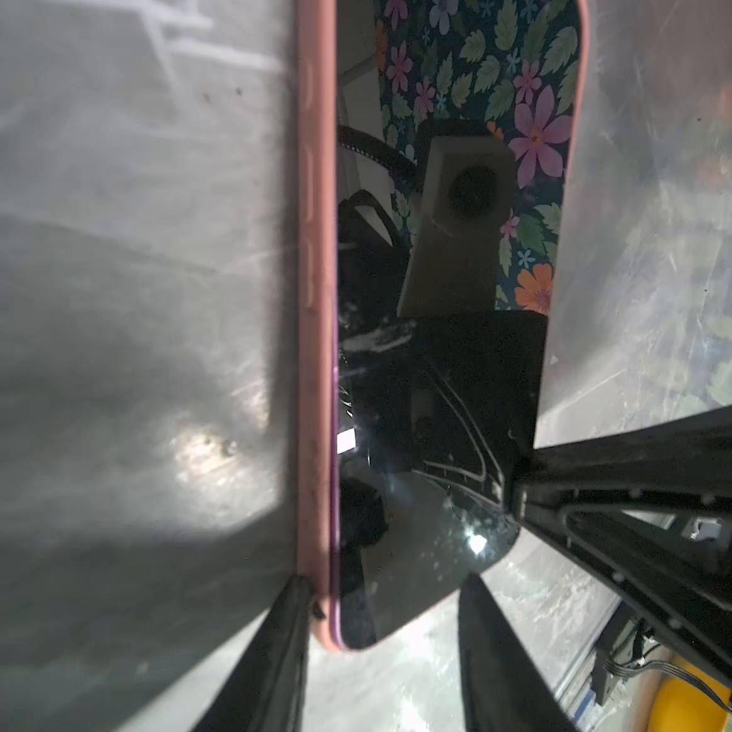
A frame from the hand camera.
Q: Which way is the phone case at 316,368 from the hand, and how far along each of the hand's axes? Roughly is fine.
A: Left: 1 inch, up: 2 inches and forward: 1 inch.
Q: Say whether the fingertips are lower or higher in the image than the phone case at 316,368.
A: In the image, the fingertips appear lower than the phone case at 316,368.
